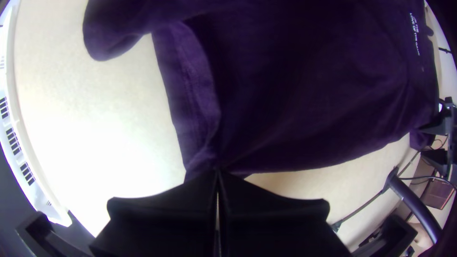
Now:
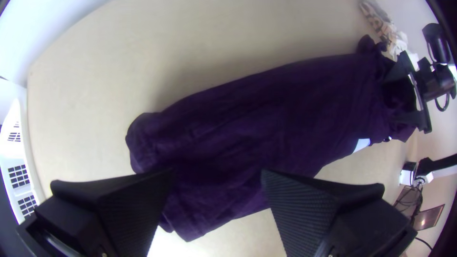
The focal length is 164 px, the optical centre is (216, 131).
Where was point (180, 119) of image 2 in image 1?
moved
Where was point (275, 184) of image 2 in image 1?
on the gripper
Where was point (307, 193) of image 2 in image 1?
on the gripper
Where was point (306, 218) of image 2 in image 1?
on the gripper
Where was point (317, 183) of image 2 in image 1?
on the gripper
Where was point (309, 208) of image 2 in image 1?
on the gripper
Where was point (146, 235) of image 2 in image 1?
on the gripper
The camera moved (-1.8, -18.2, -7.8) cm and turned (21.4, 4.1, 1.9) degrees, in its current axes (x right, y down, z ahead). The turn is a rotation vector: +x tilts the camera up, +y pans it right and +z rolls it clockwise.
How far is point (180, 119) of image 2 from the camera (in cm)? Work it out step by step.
Same point in image 1: it moved, so can't triangulate
Depth: about 13.5 cm
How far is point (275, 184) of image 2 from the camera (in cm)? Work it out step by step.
Same point in image 1: it moves with the camera, so can't triangulate
Depth: about 8.9 cm
